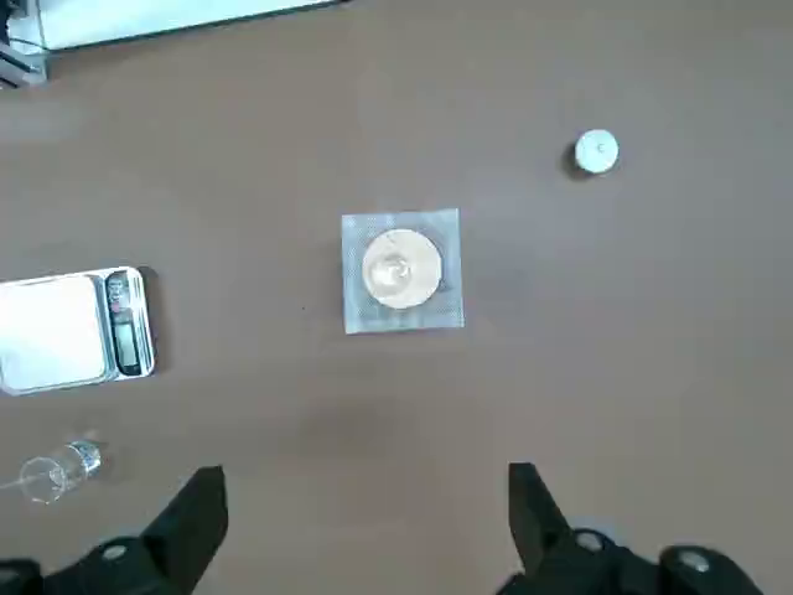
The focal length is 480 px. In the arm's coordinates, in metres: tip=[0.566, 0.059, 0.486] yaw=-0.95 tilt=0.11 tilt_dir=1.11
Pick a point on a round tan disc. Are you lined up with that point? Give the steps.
Round tan disc: at (403, 267)
Going straight down, the gripper lands at: (412, 334)
Error right in the picture ~ -0.005 m
Error up in the picture ~ 0.082 m
Picture right, in the arm's axes = (cos(yaw), sin(yaw)) = (cos(-0.95), sin(-0.95)) = (0.582, -0.813)
Picture up, in the arm's axes = (-sin(yaw), cos(yaw)) = (0.813, 0.582)
Move = error right * picture right + error up * picture up = -0.005 * (0.582, -0.813) + 0.082 * (0.813, 0.582) = (0.064, 0.052) m
New position = tip + move = (0.566, 0.059) + (0.064, 0.052) = (0.630, 0.111) m
Length of the move = sqrt(0.064**2 + 0.052**2) = 0.082 m
Lined up (within 0.02 m)? 0.082 >= 0.02, so no
